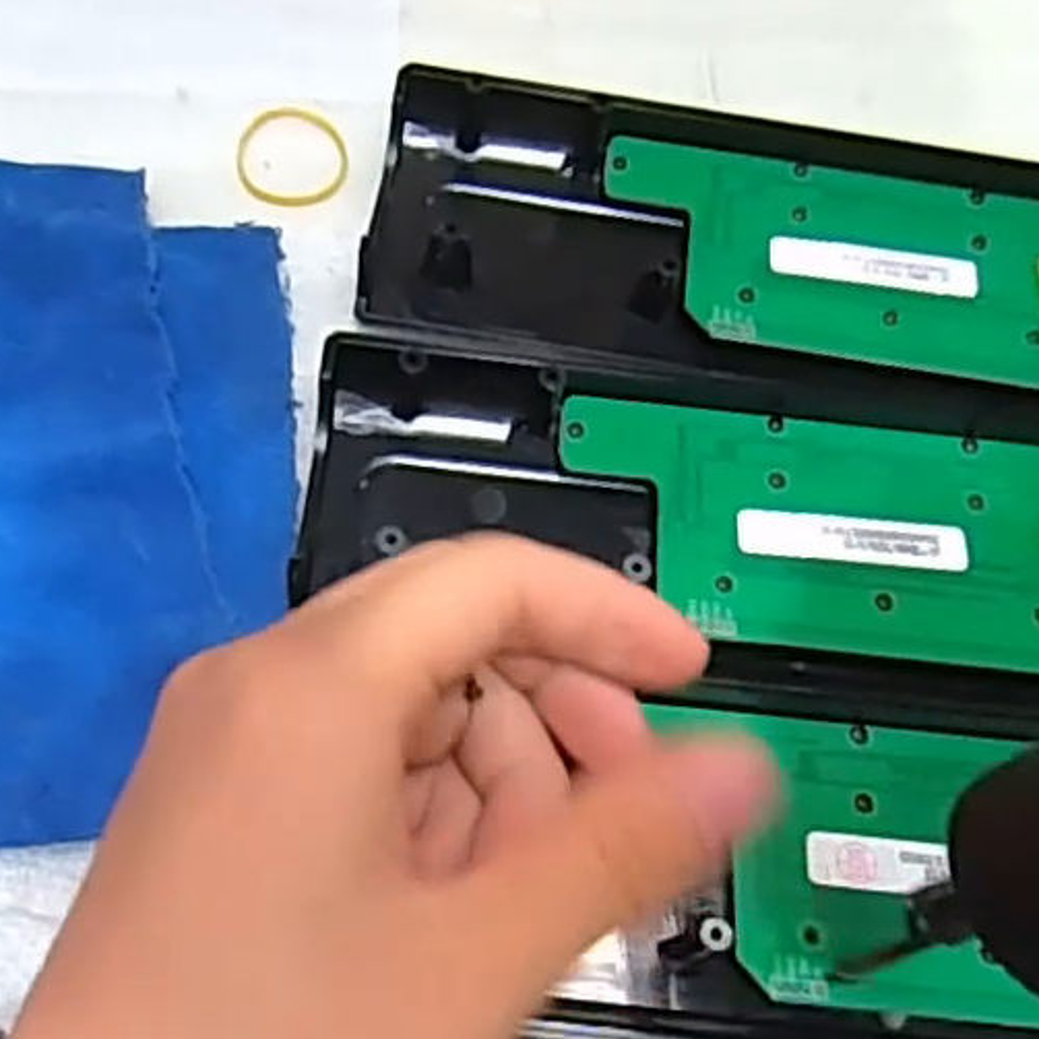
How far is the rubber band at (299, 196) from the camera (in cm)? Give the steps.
Opposite edges: (234, 156), (349, 156)
True size ≈ 2.9 cm
Apparent size = 349 - 234 = 115 px
Focal length ≈ 1270 px
Distance from the camera = focal length · true size / apparent size = 1270 · 2.9 / 115 = 32.0 cm
